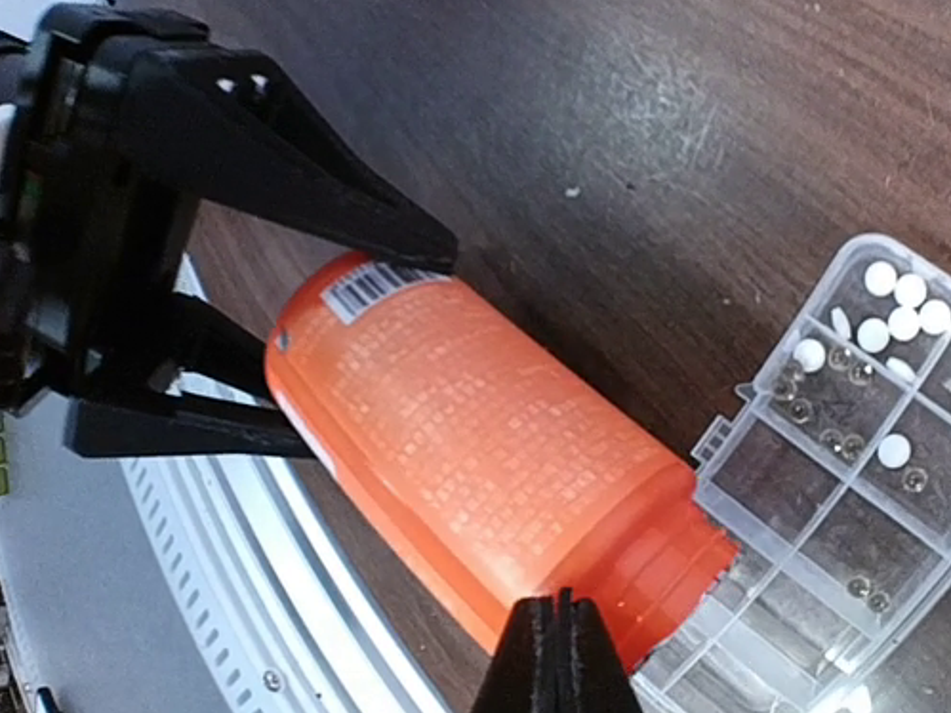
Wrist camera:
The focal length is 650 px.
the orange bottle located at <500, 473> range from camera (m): 0.105
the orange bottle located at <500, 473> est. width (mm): 47
